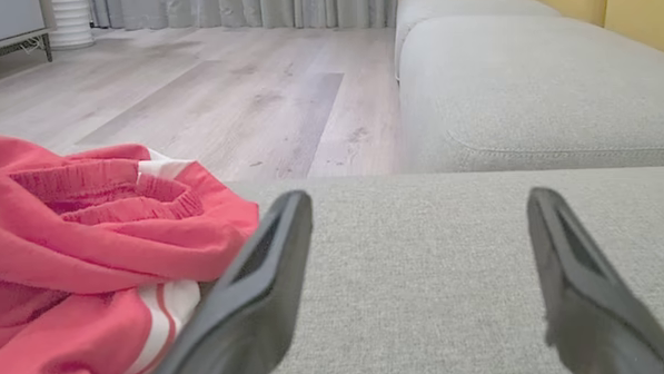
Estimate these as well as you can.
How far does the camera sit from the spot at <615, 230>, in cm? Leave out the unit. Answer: 34.0
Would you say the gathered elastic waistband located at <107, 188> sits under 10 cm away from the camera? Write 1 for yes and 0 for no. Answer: 0
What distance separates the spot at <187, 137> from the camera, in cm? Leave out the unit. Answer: 174.8
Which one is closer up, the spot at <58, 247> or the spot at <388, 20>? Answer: spot at <58, 247>
